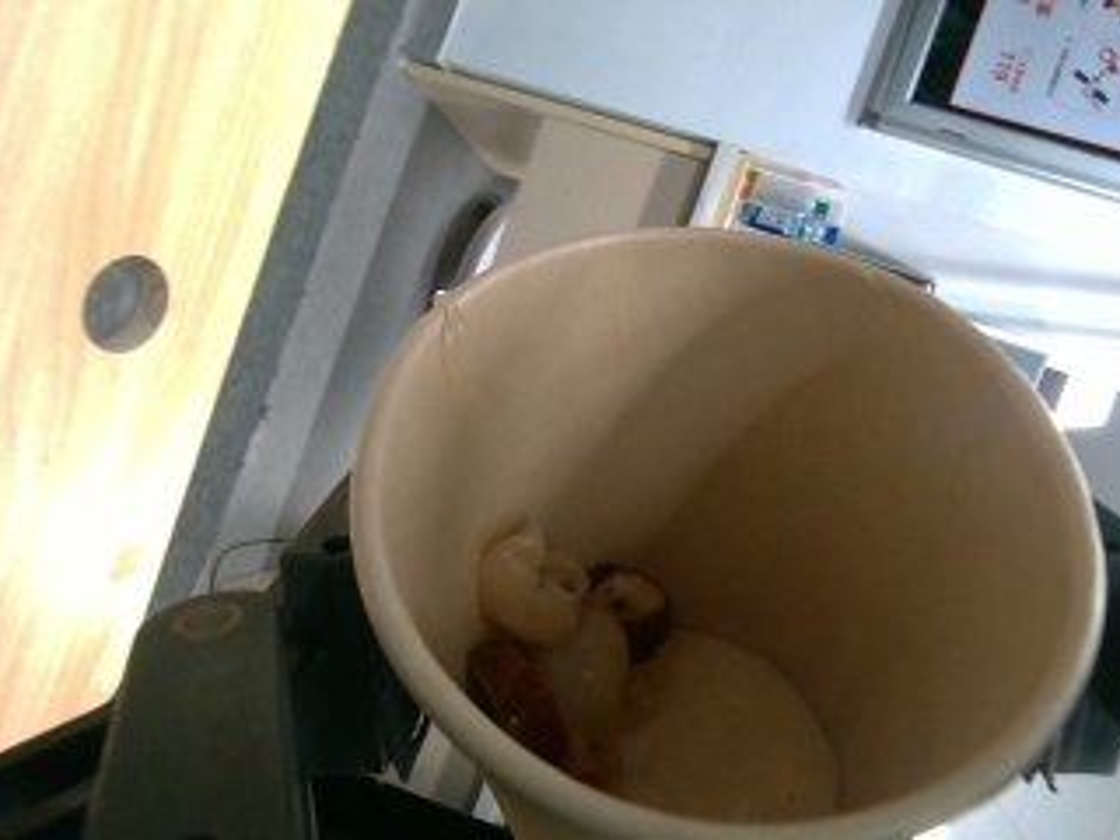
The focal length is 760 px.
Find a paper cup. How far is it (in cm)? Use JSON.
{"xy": [687, 393], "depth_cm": 12.1}
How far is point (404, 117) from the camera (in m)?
1.645
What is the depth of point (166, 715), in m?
0.055
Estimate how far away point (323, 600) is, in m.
0.073
